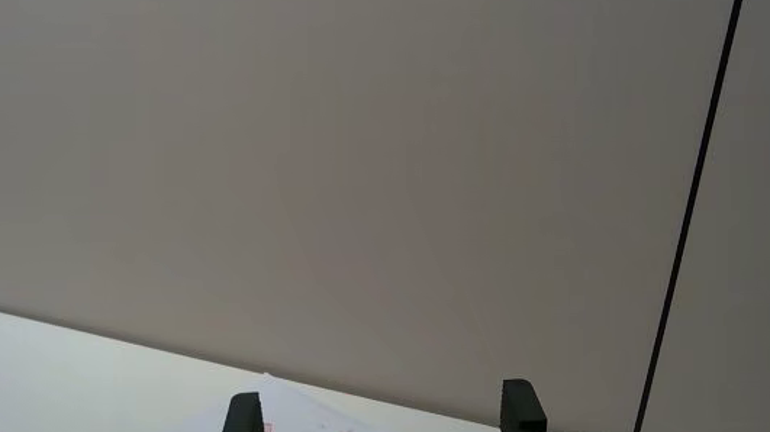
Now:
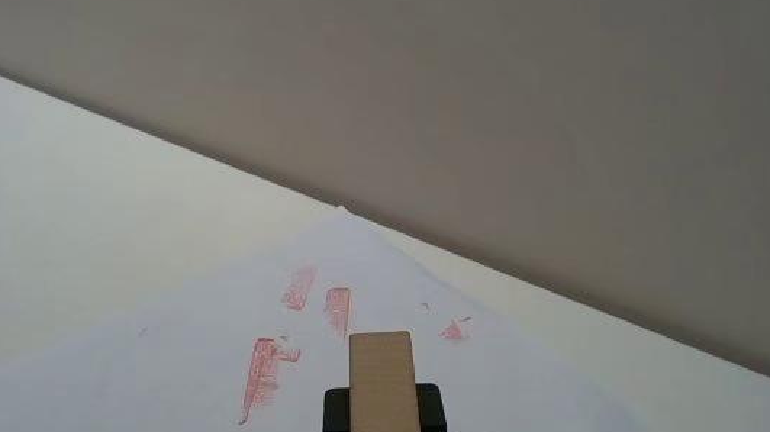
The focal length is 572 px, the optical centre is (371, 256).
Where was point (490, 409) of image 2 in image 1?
out of view
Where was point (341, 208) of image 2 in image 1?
[265, 373]
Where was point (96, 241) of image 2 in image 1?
[95, 416]
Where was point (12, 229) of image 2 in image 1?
[35, 416]
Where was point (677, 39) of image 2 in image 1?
[433, 244]
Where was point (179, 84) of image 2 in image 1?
[147, 306]
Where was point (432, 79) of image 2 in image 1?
[309, 282]
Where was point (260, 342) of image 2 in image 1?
out of view
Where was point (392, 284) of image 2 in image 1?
[300, 417]
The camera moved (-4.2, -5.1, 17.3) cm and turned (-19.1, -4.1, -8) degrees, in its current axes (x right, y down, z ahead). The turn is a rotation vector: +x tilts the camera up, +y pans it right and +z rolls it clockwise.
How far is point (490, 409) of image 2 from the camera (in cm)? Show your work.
Match in image 1: out of view, so can't triangulate
Depth by eye ~ 26.7 cm
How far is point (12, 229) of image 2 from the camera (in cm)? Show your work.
Match in image 1: (35, 416)
Lens distortion: small
Corrected for the turn = (35, 416) rotated by (19.1, 4.1, 8) degrees = (90, 177)
Disparity in x = 90 - 12 = 78 px
Pixels from centre = 90 - 371 = -281 px
Depth = (focal length * move right - pixels from centre * move ahead) / disparity = (572 * (-4.2) - (-281) * 17.3) / 78 = (-2402.4 - (-4861.3)) / 78 = 2458.9 / 78 = 31.5 cm
